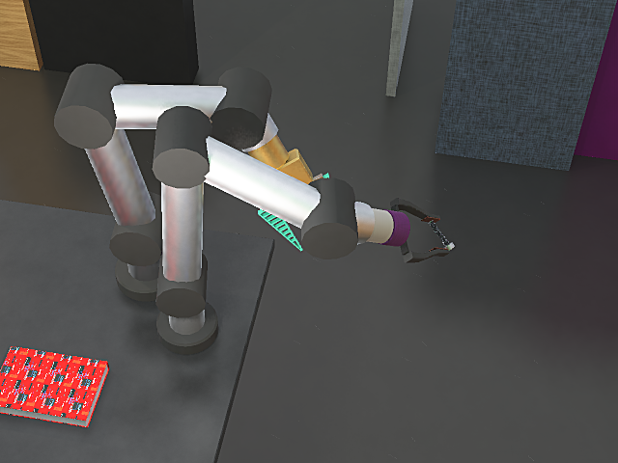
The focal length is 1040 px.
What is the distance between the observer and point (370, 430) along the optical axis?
286.0cm

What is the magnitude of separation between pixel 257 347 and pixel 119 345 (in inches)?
40.66

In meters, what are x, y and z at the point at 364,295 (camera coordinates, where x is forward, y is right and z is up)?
(3.173, 0.170, -0.197)

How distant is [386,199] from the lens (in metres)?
3.443

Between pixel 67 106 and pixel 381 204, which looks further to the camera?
pixel 381 204

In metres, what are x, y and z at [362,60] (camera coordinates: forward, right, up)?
(3.921, 0.203, 0.649)

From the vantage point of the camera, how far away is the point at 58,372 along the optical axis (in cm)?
196.5

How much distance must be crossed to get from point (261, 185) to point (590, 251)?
6.279 ft

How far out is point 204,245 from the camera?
2.213 meters

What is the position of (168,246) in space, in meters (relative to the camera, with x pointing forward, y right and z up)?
(1.829, -0.248, -0.026)

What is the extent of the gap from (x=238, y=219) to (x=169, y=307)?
1.463 m

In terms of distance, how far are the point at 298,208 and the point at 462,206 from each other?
183.3cm

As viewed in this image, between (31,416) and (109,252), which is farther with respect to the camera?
(109,252)

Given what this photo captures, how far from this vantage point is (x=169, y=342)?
2.007 m

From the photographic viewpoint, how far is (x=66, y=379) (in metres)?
1.955

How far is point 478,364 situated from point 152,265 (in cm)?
127.8

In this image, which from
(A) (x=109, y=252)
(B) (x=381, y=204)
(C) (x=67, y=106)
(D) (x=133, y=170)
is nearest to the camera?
(C) (x=67, y=106)

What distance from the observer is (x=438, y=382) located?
2968 millimetres

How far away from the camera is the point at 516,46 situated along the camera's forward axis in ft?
10.479

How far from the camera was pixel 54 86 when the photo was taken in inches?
149.65

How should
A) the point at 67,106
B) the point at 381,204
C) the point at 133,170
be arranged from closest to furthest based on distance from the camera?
the point at 67,106
the point at 133,170
the point at 381,204

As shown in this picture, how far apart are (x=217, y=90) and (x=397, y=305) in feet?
4.769

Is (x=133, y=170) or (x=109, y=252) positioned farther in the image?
(x=109, y=252)
